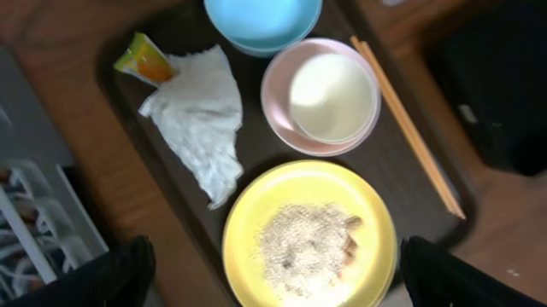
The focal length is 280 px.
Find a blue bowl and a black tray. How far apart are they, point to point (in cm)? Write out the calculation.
Blue bowl: at (262, 25), depth ~ 30.4 cm
Black tray: at (179, 29), depth ~ 32.1 cm
Difference in the image plane ~ 9.7 cm
Depth difference = 32.1 - 30.4 = 1.7 cm
Total distance = sqrt(difference in the image plane**2 + depth difference**2) = sqrt(9.7**2 + 1.7**2) = 9.8 cm
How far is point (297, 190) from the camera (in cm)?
31.1
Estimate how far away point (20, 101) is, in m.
0.299
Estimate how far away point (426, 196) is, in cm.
32.5
